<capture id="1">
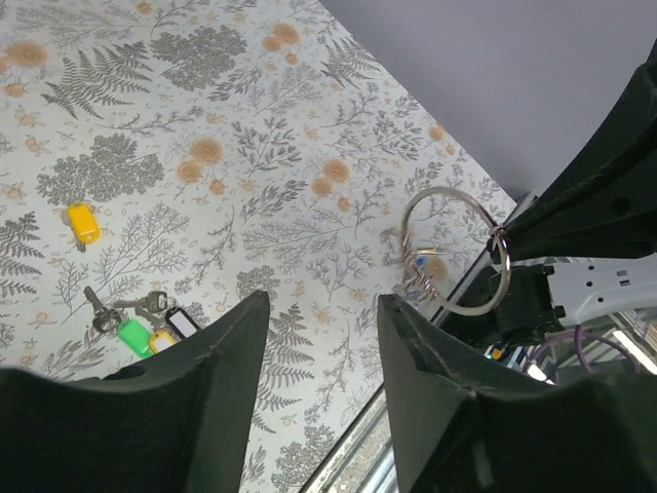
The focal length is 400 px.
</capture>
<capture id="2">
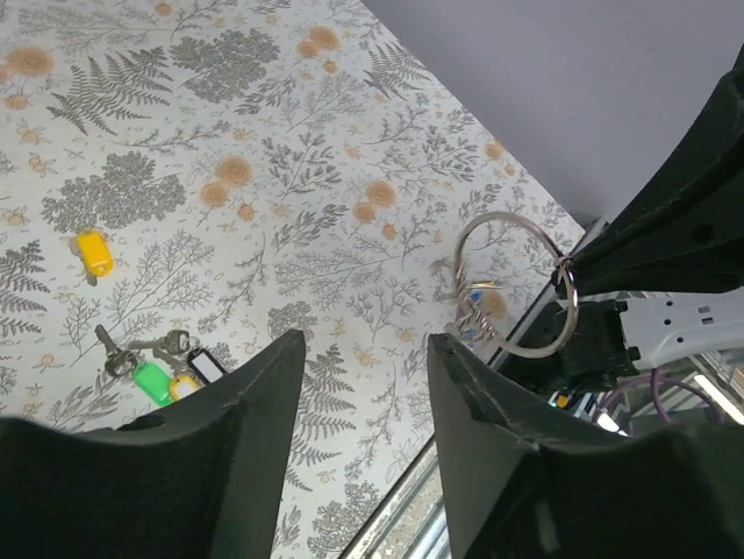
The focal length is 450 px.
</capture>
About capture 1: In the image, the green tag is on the left.
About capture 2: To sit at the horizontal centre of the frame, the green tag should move right.
